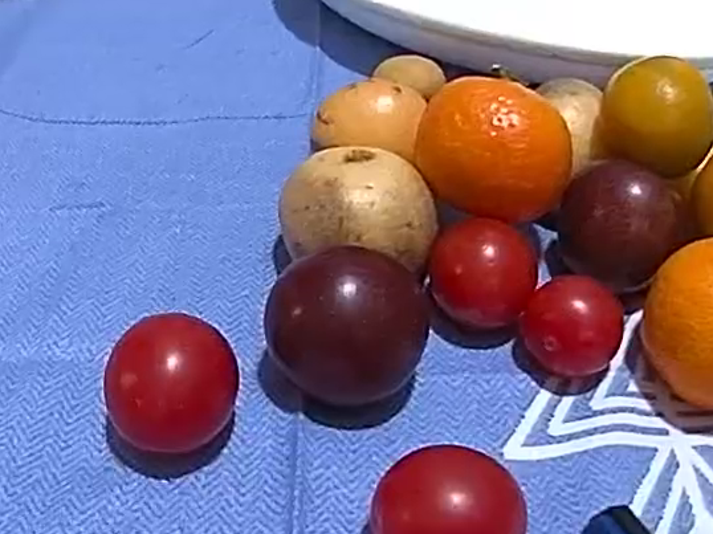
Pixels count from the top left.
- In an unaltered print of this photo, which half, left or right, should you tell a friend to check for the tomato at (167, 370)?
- Left.
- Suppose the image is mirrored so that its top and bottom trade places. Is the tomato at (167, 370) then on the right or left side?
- Left.
